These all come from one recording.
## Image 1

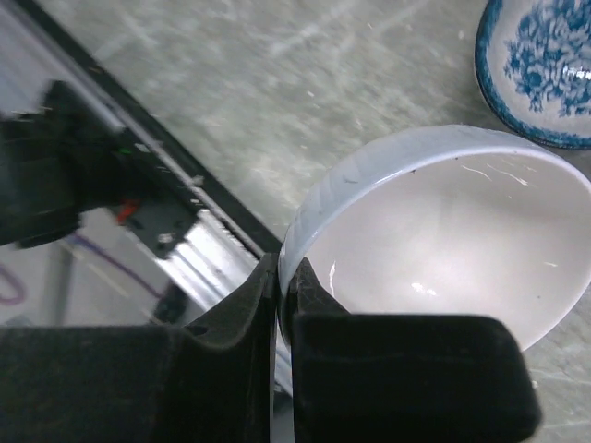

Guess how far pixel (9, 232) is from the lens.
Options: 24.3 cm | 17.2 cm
24.3 cm
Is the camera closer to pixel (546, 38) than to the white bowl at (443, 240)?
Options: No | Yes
No
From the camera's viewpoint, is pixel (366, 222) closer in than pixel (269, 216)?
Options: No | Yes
Yes
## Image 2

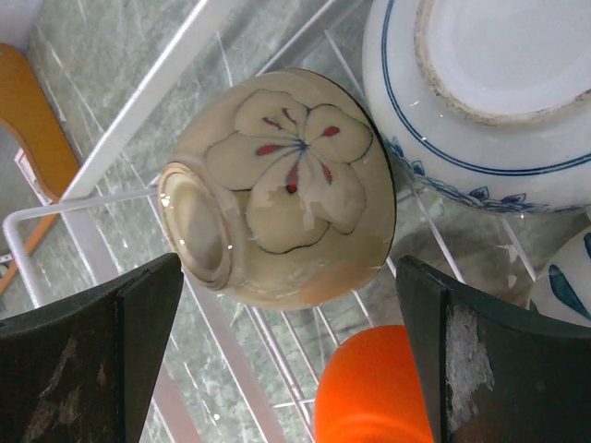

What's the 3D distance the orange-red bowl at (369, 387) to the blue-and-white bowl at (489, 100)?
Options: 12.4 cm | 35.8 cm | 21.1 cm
12.4 cm
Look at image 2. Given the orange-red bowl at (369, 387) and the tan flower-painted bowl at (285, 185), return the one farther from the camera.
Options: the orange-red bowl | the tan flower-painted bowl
the orange-red bowl
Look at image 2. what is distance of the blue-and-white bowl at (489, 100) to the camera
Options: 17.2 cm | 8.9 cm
8.9 cm
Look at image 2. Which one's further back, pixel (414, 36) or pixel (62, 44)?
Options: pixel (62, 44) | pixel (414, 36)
pixel (62, 44)
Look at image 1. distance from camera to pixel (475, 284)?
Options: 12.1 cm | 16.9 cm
16.9 cm
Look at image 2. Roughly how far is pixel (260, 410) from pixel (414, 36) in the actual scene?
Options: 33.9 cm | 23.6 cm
23.6 cm
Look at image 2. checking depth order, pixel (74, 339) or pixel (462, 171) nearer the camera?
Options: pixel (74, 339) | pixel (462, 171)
pixel (74, 339)
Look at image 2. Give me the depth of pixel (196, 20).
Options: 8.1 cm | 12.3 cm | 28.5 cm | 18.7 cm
12.3 cm
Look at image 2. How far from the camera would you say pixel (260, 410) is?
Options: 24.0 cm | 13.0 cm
24.0 cm
